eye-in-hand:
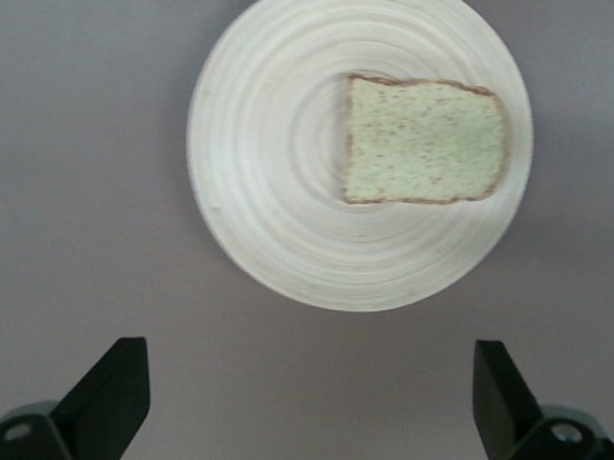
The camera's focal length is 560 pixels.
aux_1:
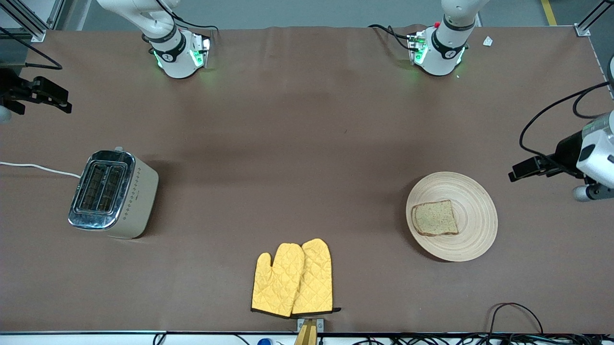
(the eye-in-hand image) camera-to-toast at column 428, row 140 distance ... 19.4 in
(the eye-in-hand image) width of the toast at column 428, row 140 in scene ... 5.5 in
